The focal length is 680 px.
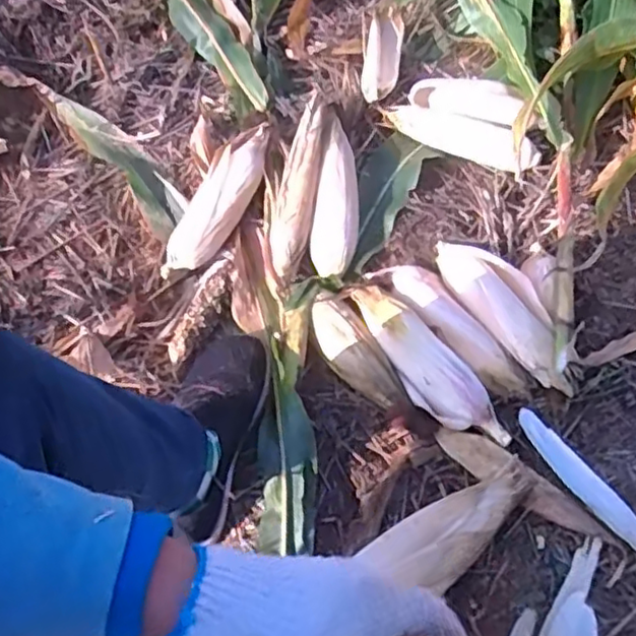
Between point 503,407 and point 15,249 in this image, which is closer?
point 503,407

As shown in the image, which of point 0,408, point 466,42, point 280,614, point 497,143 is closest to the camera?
point 280,614

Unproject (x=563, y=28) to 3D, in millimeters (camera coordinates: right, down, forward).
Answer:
(408, -481, 1096)

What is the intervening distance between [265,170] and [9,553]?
29.68 inches

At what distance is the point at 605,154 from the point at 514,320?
38.1 centimetres

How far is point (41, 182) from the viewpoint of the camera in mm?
1078

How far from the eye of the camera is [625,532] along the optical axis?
73.5 cm

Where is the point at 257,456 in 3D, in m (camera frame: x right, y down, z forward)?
(-0.070, 0.161, 0.814)

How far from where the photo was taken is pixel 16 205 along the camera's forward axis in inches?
41.69

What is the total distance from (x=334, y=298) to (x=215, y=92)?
1.482ft

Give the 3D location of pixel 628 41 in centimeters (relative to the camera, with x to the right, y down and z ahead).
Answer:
(46.7, -41.6, 98.9)

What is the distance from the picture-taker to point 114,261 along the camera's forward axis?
3.234 ft

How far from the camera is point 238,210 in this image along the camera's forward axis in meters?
0.979

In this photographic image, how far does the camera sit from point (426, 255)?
3.094 feet

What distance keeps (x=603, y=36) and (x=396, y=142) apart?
339 mm

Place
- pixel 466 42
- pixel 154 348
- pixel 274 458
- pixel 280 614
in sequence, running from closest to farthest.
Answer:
pixel 280 614 < pixel 274 458 < pixel 154 348 < pixel 466 42

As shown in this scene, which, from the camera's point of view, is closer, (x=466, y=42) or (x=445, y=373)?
(x=445, y=373)

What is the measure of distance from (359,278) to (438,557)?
358 mm

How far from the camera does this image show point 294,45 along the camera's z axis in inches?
46.15

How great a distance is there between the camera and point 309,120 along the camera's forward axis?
97.0cm

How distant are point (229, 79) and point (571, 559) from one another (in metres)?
0.858

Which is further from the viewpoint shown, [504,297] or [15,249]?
[15,249]

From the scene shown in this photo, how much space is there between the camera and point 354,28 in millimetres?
1186
